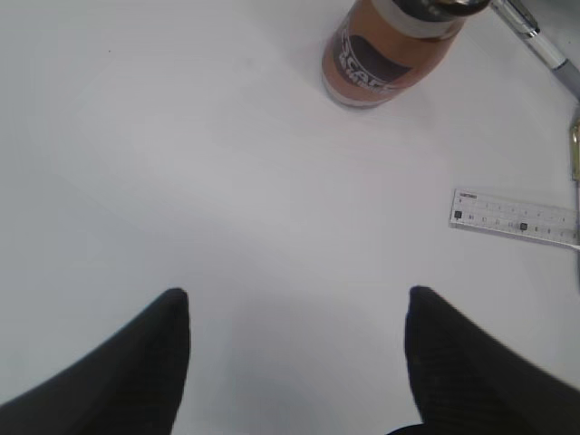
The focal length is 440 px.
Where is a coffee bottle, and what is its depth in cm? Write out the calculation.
Location: (384, 47)
Endpoints: (344, 19), (427, 74)
Apparent size = √((427 − 344)² + (74 − 19)²) = 100 px
True size ≈ 5.5 cm
Depth = focal length × true size / apparent size = 440 × 5.5 / 100 = 24.2 cm
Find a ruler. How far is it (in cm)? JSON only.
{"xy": [512, 218], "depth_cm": 33.4}
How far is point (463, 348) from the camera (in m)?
0.087
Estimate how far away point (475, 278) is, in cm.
33.0
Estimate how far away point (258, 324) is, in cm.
30.2
